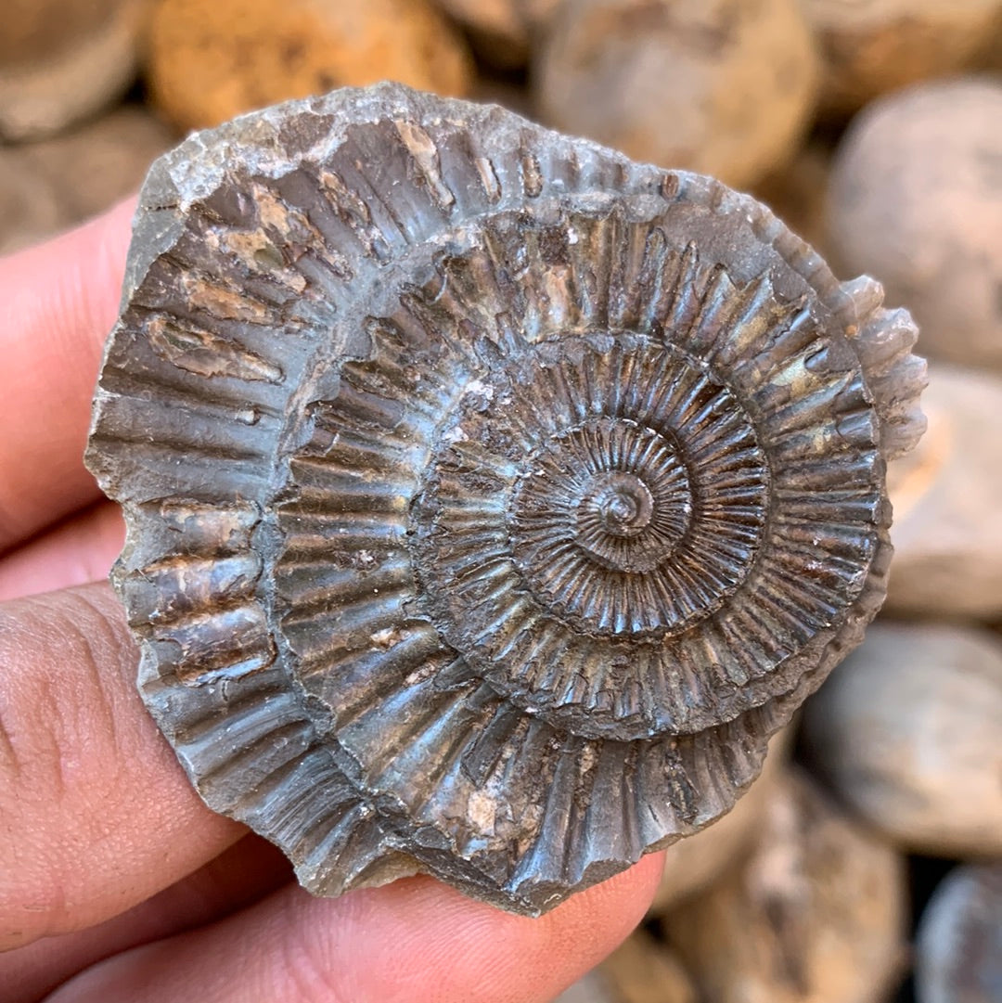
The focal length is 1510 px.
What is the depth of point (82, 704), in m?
0.12
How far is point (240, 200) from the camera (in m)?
0.12
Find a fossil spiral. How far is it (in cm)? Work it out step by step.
Location: (484, 488)
Opposite edges: (135, 224), (786, 717)
Apparent size = √((786 - 135)² + (717 - 224)²) = 817 px
True size ≈ 6.3 cm
Depth = focal length · true size / apparent size = 1510 · 6.3 / 817 = 11.6 cm
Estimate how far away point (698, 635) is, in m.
0.12
